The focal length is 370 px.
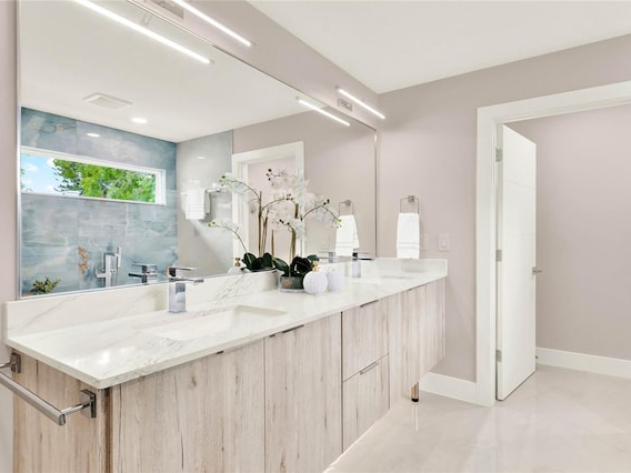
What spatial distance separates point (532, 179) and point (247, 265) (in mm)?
2546

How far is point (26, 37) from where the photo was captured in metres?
1.20

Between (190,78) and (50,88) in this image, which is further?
(190,78)

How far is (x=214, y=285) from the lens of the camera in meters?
1.73

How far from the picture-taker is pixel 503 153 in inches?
104

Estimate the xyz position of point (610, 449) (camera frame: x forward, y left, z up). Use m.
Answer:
(2.00, -1.64, -1.19)

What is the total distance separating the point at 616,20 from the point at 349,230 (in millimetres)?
1986

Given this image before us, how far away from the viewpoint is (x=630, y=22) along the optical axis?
2010 mm

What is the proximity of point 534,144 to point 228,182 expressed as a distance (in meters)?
2.74

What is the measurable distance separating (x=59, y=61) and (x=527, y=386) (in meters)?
3.46

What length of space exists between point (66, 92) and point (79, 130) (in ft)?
0.41

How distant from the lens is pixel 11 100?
1.17 meters

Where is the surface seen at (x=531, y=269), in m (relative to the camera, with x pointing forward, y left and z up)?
(3.07, -1.83, -0.28)

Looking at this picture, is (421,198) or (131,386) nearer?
(131,386)

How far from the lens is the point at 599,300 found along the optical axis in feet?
10.4

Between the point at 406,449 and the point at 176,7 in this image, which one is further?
the point at 406,449

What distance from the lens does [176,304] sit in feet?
4.83

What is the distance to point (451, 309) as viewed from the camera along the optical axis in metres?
2.76

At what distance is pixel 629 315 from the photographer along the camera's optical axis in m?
3.02

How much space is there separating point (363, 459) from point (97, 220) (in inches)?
68.5

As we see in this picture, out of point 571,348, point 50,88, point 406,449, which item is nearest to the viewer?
point 50,88

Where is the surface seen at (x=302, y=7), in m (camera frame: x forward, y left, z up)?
(1.95, 0.06, 1.20)

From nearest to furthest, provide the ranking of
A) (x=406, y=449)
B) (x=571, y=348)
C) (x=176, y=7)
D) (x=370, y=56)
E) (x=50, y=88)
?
(x=50, y=88) < (x=176, y=7) < (x=406, y=449) < (x=370, y=56) < (x=571, y=348)
